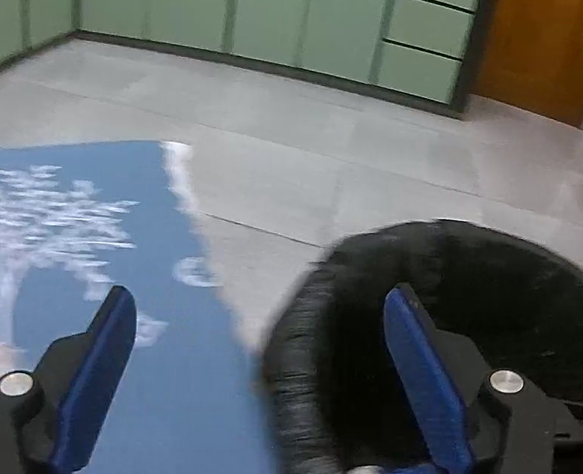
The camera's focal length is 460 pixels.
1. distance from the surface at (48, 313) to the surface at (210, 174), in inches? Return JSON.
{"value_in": 43.6}
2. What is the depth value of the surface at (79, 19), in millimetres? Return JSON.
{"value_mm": 2099}
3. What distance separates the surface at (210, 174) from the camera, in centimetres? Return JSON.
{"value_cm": 135.5}
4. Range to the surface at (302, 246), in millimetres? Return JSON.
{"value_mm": 1166}
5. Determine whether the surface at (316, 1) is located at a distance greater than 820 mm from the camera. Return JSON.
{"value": true}
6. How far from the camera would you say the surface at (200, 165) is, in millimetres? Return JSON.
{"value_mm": 1379}
